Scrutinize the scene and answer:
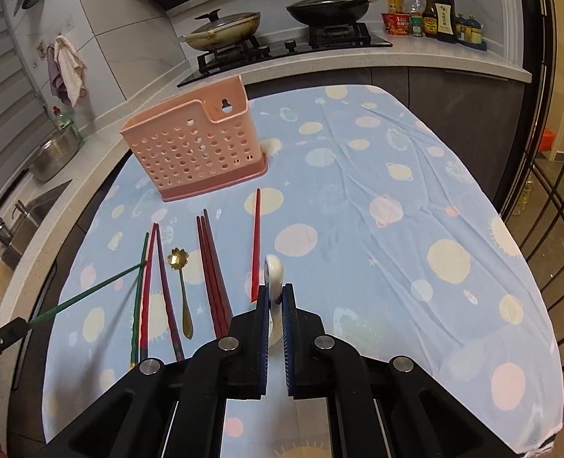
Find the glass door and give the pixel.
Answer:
[560,242]

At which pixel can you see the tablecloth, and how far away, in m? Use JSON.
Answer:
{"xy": [376, 242], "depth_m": 0.257}

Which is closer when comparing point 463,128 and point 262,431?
point 262,431

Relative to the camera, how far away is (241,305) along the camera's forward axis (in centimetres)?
24.7

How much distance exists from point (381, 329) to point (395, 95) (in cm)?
71.9

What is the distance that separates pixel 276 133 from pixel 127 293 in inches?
14.46

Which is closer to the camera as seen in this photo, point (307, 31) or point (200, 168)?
point (200, 168)

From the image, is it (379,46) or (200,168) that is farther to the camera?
(379,46)

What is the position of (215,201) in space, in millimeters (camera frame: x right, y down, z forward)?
(-97, -40, 361)

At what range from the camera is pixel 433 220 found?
0.843ft

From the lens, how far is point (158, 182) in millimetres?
368

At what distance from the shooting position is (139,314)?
0.26 m

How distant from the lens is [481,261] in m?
0.21

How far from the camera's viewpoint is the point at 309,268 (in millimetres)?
256

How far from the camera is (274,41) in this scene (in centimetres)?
97.4

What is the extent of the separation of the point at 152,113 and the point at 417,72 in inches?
28.10

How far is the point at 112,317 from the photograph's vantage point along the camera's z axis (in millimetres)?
265

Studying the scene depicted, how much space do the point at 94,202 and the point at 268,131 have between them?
43.3cm

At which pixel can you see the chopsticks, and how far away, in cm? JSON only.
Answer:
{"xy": [212, 275], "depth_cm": 27.3}

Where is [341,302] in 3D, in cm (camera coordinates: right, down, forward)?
(5.5, 6.8, 22.5)
